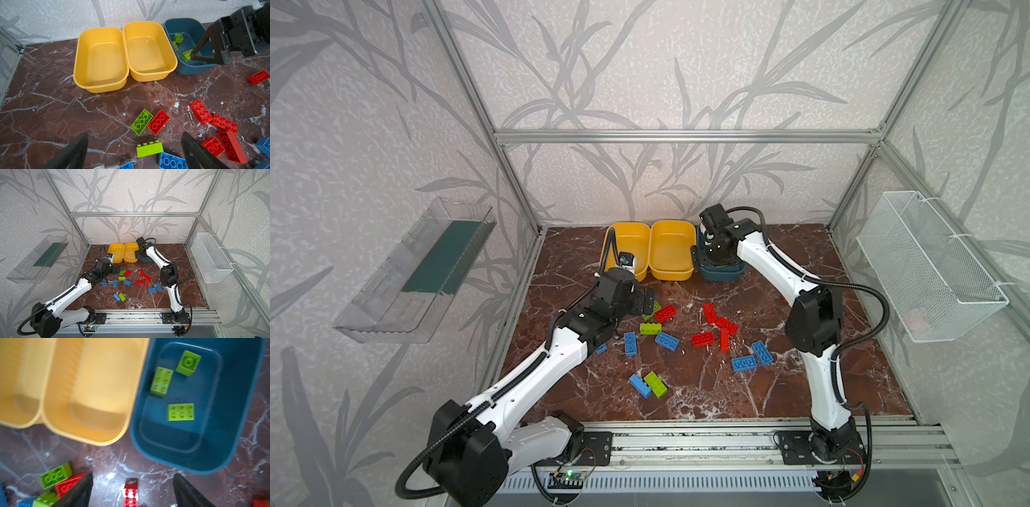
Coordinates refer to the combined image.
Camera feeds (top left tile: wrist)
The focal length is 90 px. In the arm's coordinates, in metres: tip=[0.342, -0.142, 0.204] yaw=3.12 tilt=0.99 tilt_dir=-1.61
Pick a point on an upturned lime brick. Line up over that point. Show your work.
Upturned lime brick: pixel (141, 122)
Going straight down, the gripper lands at: (131, 141)
Gap right in the image ~ 0.029 m
Gap up in the image ~ 0.044 m
Image right, in the arm's axes = (cos(yaw), sin(yaw)) = (cos(3.12), sin(3.12)) = (-1.000, 0.022)
Image up, in the arm's axes = (-sin(yaw), cos(yaw)) = (-0.022, -1.000)
Move = gap right * image right + gap up * image up = 0.029 * (-1.000, 0.022) + 0.044 * (-0.022, -1.000) = (-0.030, -0.043) m
Goal = tip + move = (0.342, -0.142) + (-0.030, -0.043) = (0.312, -0.185) m
Distance to move = sqrt((-0.030)**2 + (-0.043)**2) = 0.052 m
Already lined up (within 0.02 m)? 0.052 >= 0.02, so no
